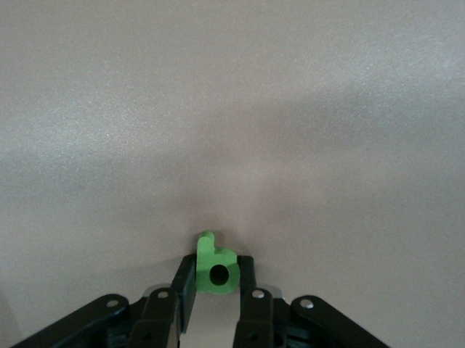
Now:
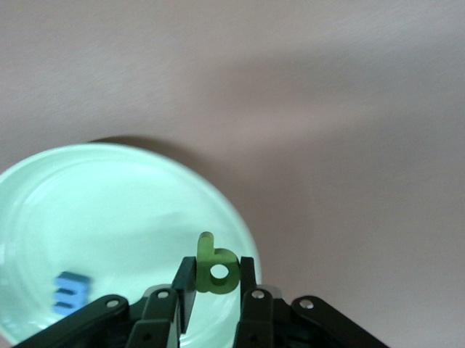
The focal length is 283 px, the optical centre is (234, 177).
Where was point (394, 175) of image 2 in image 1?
[116, 290]
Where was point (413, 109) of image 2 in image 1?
[118, 211]
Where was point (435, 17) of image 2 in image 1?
[117, 108]
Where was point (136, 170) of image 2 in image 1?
out of view
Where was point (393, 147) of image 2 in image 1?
[105, 256]
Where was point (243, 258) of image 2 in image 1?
on the gripper
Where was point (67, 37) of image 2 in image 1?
out of view
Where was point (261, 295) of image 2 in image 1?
on the gripper
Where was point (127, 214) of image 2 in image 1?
out of view
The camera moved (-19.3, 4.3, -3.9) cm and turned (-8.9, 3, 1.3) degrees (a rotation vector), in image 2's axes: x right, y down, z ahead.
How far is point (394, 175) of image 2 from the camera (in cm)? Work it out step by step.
Same point in image 1: (116, 290)
Lens distortion: small
Without the rotation = (116, 290) rotated by (8.9, -3, -1.3) degrees = (107, 246)
Shift in x = 107 − 394 = -287 px
Pixels from centre = 107 − 234 = -127 px
Depth = (focal length × move right − pixels from centre × move ahead) / shift = (283 × (-19.3) − (-127) × (-3.9)) / (-287) = (-5461.9 − 495.3) / (-287) = -5957.2 / (-287) = 20.8 cm
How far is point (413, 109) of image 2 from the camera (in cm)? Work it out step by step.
Same point in image 1: (118, 211)
Lens distortion: small
Without the rotation = (118, 211) rotated by (8.9, -3, -1.3) degrees = (102, 170)
Shift in x = 102 − 413 = -311 px
Pixels from centre = 102 − 234 = -132 px
Depth = (focal length × move right − pixels from centre × move ahead) / shift = (283 × (-19.3) − (-132) × (-3.9)) / (-311) = (-5461.9 − 514.8) / (-311) = -5976.7 / (-311) = 19.2 cm
